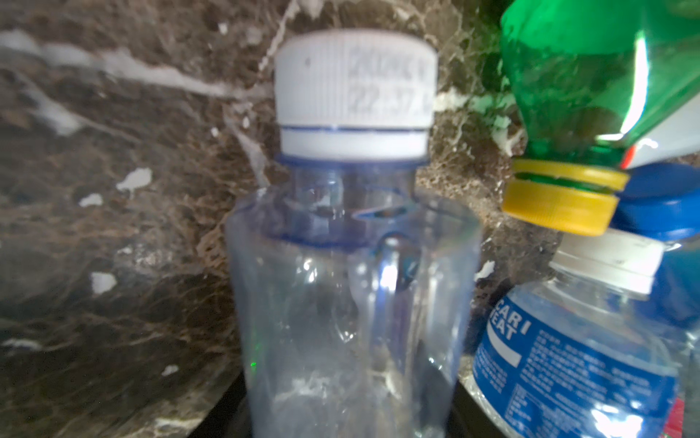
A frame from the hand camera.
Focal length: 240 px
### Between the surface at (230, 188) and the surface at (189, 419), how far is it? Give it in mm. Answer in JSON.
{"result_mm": 84}

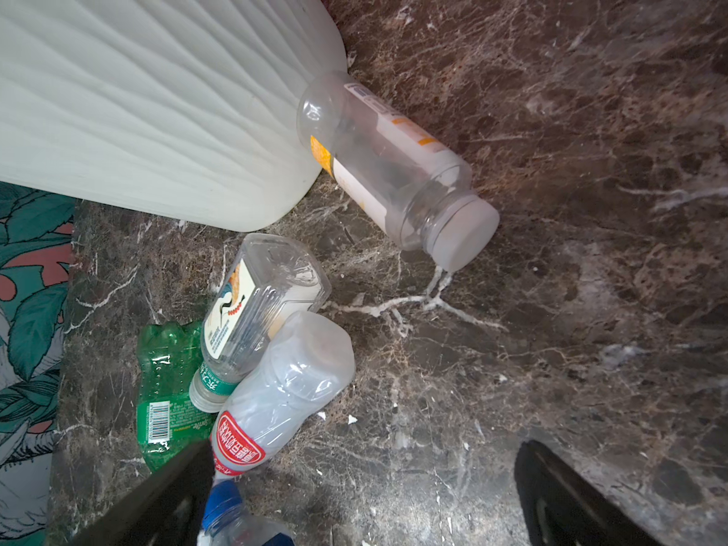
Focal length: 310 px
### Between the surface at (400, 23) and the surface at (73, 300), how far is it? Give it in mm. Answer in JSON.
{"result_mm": 679}

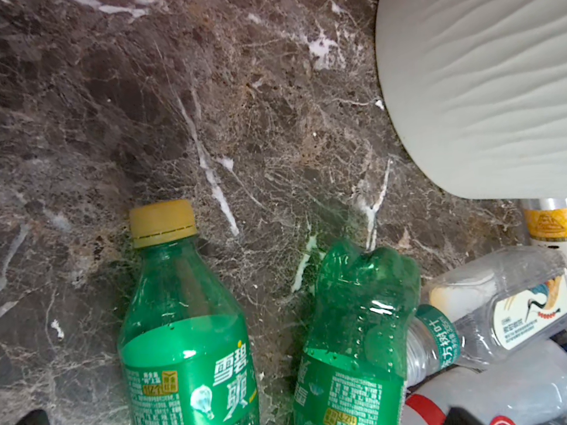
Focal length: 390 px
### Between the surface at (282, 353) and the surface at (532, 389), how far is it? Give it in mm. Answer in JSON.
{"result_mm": 189}

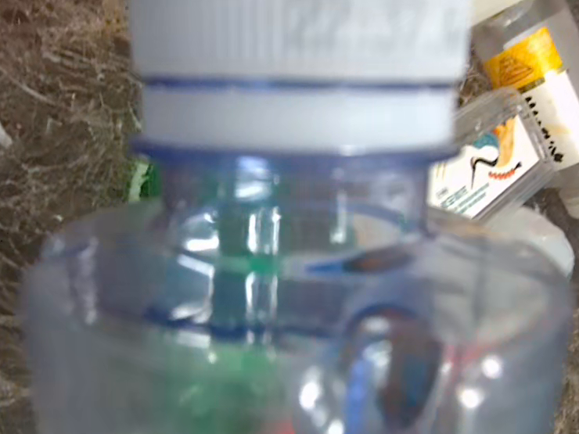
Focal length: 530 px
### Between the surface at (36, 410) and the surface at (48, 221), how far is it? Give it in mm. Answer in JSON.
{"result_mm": 71}

